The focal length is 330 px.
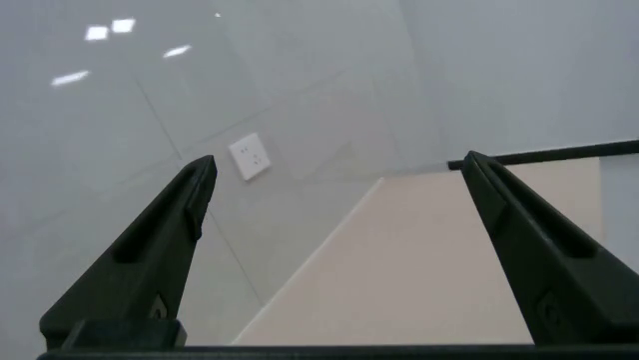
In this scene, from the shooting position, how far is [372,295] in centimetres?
66.5

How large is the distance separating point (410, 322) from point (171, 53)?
654 mm

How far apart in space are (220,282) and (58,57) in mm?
456

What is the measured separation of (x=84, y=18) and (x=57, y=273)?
15.53 inches

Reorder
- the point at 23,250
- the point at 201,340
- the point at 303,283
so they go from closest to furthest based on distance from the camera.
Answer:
the point at 23,250 < the point at 201,340 < the point at 303,283

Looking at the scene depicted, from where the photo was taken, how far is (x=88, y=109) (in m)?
0.503

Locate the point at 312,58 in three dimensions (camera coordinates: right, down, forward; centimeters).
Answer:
(-1.3, -35.1, 89.9)

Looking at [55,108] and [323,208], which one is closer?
[55,108]

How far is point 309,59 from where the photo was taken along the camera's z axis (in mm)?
892

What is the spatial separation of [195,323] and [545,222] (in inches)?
24.66

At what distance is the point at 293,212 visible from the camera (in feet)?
2.609

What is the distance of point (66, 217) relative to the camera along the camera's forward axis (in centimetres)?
47.1

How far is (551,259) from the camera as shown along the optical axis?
0.079 meters

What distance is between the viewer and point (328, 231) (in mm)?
885

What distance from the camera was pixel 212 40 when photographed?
0.672 m

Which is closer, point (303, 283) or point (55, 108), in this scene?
point (55, 108)

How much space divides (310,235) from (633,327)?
2.557 feet

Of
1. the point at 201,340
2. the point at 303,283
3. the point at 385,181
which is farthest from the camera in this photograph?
the point at 385,181

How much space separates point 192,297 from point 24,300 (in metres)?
0.234

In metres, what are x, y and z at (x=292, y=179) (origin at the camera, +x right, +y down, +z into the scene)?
(-0.061, -0.014, 0.804)

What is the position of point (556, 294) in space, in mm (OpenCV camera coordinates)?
(58, 26, 77)

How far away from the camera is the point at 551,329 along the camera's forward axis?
80 millimetres

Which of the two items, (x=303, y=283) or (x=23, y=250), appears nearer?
(x=23, y=250)
